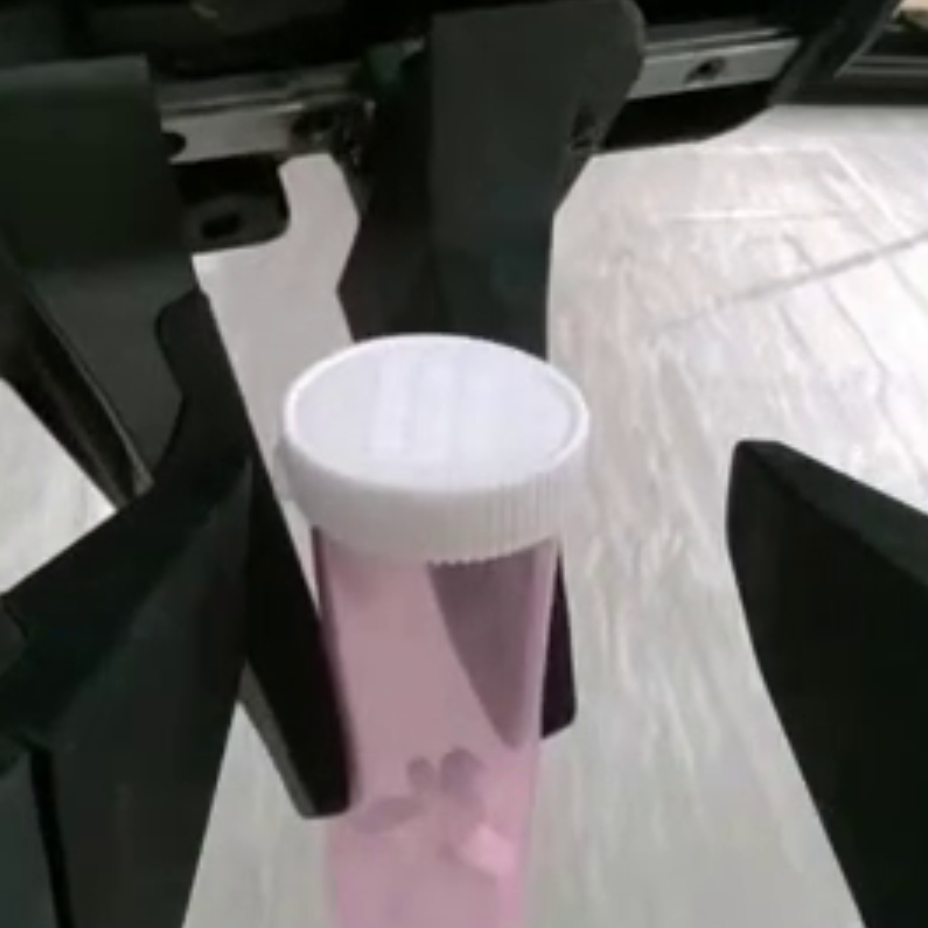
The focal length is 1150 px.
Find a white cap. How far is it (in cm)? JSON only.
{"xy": [432, 421], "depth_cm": 9.5}
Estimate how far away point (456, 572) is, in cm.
9.0
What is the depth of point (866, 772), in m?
0.083
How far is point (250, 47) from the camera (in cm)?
14.0
